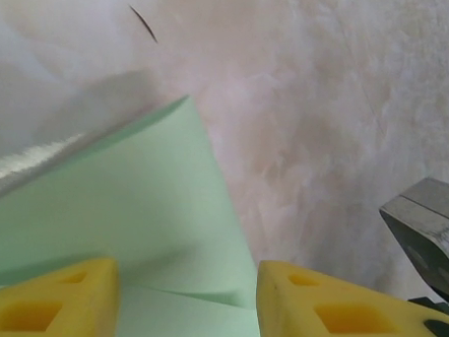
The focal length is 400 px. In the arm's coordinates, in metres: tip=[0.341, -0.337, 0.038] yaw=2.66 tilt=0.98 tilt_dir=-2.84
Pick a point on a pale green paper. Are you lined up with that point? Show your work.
Pale green paper: pixel (141, 200)
Going straight down, the gripper lands at: (133, 268)
Gap right in the image ≈ 0.001 m
Gap up in the image ≈ 0.018 m
Image right, in the arm's axes = (cos(yaw), sin(yaw)) = (cos(2.66), sin(2.66)) = (-0.886, 0.463)
Image up, in the arm's axes = (-sin(yaw), cos(yaw)) = (-0.463, -0.886)
Move = gap right × image right + gap up × image up = 0.001 × (-0.886, 0.463) + 0.018 × (-0.463, -0.886) = (-0.009, -0.015) m
New position = tip + move = (0.341, -0.337) + (-0.009, -0.015) = (0.332, -0.352) m
Distance to move = √((-0.009)² + (-0.015)²) = 0.017 m
Lined up (within 0.02 m)? 0.017 < 0.02, so yes
